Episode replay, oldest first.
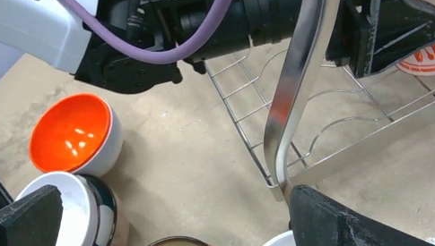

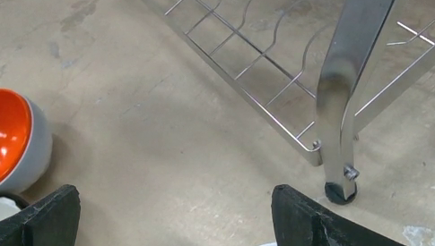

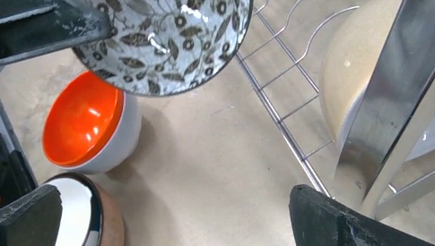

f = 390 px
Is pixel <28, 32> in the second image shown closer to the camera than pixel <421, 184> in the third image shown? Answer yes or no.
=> No
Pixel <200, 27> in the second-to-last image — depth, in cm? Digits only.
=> 43.3
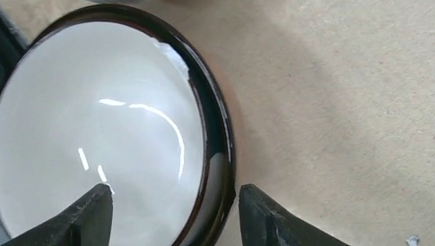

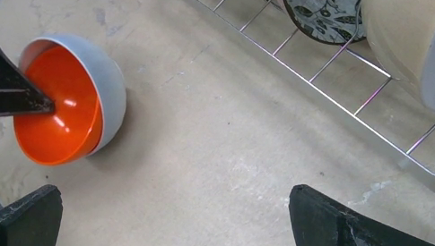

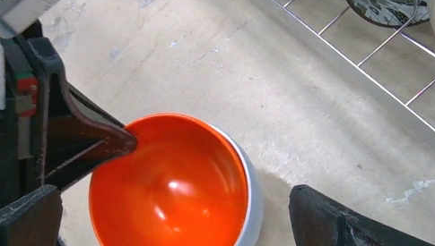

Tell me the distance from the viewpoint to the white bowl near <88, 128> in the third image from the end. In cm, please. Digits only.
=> 17.5
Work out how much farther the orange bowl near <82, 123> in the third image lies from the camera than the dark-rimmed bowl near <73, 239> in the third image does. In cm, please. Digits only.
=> 10.7
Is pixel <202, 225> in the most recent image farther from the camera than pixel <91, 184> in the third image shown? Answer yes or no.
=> No
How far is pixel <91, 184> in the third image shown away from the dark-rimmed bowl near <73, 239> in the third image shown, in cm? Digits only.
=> 5.4
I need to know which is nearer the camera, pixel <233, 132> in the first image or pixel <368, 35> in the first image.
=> pixel <368, 35> in the first image
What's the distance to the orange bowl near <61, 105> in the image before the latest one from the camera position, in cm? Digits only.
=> 39.1
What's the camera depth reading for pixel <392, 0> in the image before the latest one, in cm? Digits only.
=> 18.1
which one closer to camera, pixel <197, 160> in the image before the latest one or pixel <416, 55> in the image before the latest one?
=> pixel <416, 55> in the image before the latest one
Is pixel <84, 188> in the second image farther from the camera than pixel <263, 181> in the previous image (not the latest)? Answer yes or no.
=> Yes
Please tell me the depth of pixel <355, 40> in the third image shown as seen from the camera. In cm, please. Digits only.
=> 21.3
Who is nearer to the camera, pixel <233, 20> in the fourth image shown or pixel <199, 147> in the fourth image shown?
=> pixel <199, 147> in the fourth image shown
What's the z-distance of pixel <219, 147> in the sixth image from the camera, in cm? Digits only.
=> 26.2
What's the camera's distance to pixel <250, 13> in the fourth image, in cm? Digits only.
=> 20.6
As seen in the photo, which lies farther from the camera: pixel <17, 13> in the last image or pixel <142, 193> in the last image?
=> pixel <142, 193> in the last image
